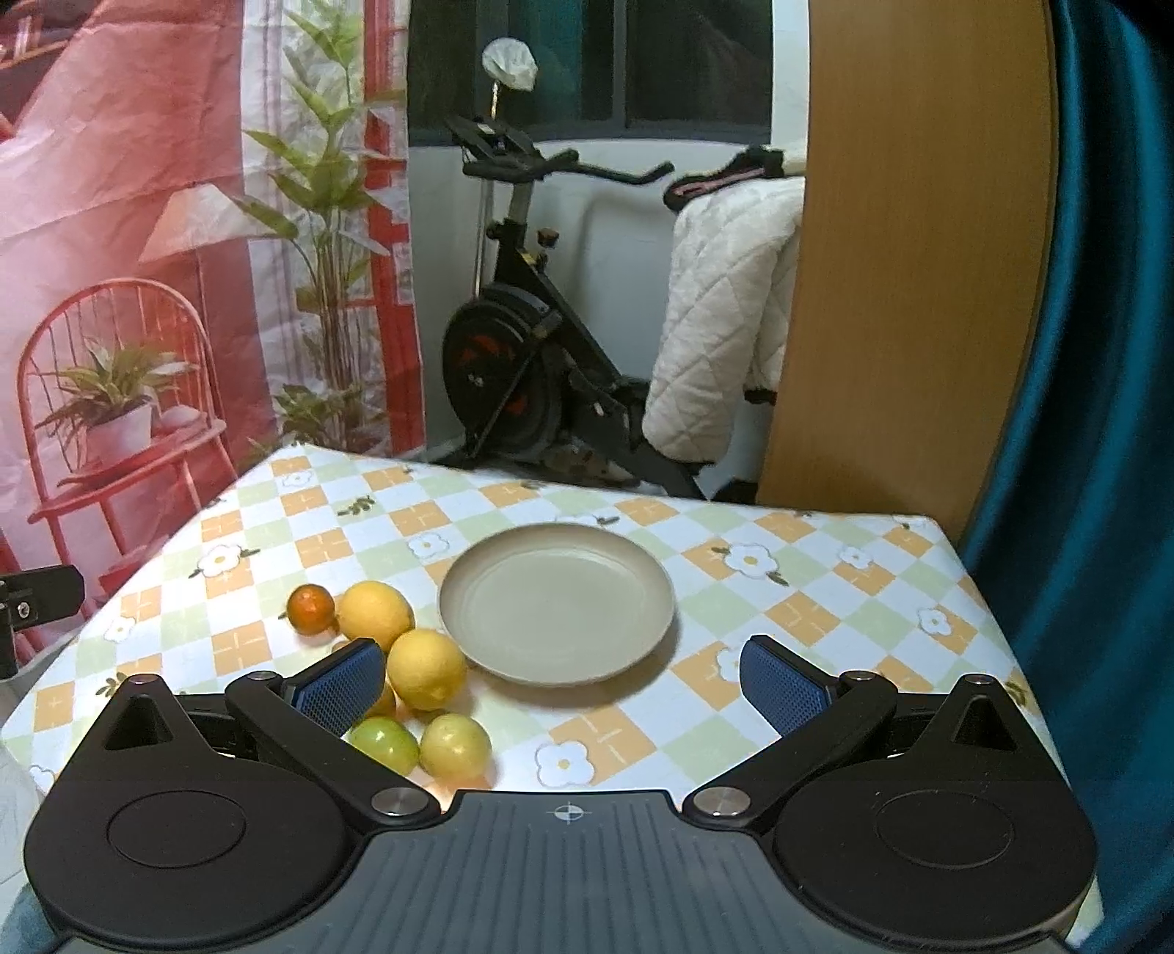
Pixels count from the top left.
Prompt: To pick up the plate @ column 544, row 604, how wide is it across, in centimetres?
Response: 19.6 cm

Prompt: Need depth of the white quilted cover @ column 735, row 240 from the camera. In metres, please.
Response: 0.751 m

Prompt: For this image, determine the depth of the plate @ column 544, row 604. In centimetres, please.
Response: 47.0 cm

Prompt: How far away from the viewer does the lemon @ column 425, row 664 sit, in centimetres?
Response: 35.4 cm

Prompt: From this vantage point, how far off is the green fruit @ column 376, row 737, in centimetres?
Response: 30.9 cm

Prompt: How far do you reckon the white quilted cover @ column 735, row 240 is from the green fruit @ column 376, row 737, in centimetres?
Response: 81.6 cm

